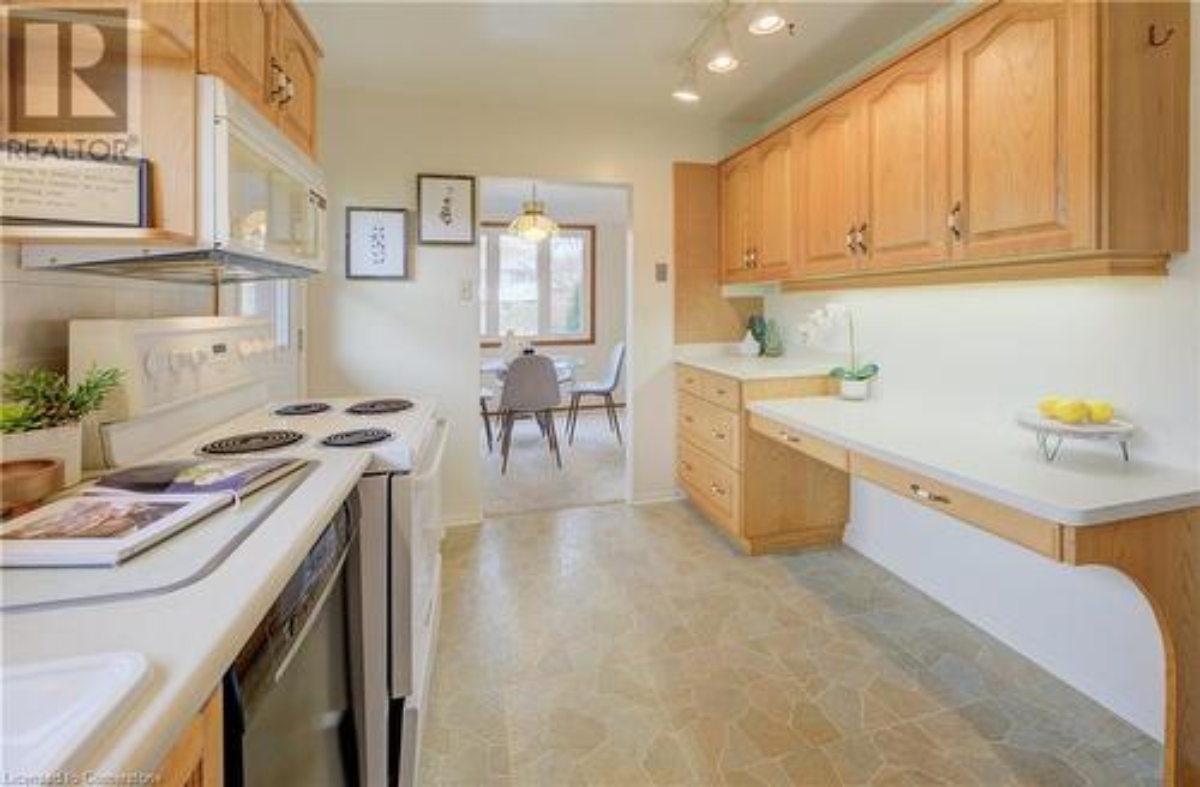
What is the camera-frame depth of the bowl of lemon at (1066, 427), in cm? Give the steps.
Edges: (1019, 423), (1132, 424)
Physical size across the view ~ 31.3 cm
Apparent size = sqrt((1132 - 1019)**2 + (424 - 423)**2) = 113 px
Focal length ~ 590 px
Depth = focal length * physical size / apparent size = 590 * 31.3 / 113 = 163.4 cm
